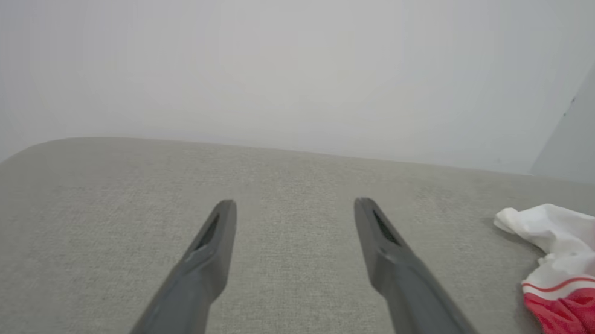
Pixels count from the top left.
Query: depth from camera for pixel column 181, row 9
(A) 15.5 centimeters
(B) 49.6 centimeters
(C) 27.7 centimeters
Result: B
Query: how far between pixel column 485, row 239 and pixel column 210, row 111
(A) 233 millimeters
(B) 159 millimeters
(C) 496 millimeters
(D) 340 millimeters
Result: C
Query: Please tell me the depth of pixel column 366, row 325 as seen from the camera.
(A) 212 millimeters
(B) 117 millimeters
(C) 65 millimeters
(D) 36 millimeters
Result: A
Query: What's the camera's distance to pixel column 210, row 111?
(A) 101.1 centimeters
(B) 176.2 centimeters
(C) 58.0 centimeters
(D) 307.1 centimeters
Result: C
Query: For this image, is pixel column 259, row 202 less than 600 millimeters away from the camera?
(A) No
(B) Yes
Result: B
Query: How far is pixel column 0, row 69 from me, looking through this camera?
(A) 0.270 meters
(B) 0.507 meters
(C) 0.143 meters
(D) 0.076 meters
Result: B
